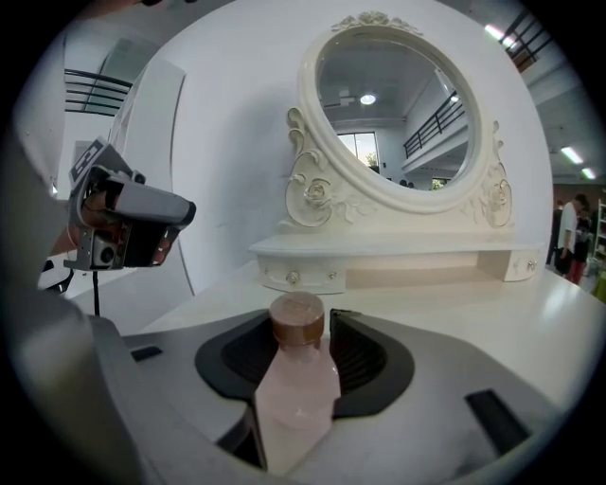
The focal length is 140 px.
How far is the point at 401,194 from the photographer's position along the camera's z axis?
0.267 meters

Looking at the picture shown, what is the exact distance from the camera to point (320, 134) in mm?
282

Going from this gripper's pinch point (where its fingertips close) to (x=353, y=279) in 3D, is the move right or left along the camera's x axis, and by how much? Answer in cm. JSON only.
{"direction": "right", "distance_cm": 11.4}

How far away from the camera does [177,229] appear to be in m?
0.125

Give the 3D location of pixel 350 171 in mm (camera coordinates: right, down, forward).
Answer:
(102, -147, 286)

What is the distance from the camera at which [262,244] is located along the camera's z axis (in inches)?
11.05

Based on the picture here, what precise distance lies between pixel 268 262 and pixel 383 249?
200 mm

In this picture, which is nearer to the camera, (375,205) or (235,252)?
(375,205)

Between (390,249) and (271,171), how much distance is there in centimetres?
37.2

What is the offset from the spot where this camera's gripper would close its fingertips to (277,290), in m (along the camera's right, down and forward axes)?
(-0.046, 0.052, 0.177)

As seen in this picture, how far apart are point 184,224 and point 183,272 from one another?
2.586ft

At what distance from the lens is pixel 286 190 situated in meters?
0.342

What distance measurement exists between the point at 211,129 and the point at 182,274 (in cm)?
73.0

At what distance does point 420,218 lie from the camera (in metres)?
0.274

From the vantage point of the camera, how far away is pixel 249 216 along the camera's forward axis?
0.450m

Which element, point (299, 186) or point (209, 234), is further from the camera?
point (209, 234)

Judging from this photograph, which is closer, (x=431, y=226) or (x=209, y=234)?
(x=431, y=226)

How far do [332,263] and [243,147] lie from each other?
1.495ft

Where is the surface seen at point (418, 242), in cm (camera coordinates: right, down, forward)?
(20.4, 0.4, 21.6)

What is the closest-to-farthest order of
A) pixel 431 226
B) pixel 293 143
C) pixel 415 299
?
pixel 415 299
pixel 431 226
pixel 293 143

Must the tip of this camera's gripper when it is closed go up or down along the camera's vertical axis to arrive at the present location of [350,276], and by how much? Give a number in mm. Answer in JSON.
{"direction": "down", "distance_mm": 29}

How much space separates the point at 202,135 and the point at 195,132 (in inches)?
2.68

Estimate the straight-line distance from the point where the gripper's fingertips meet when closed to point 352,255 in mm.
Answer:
135

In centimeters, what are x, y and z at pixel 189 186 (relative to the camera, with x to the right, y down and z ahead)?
(-50.9, -23.9, 51.7)

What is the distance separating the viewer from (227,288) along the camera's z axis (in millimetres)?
297

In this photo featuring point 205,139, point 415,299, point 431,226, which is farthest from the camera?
point 205,139

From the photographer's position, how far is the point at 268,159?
38.9 cm
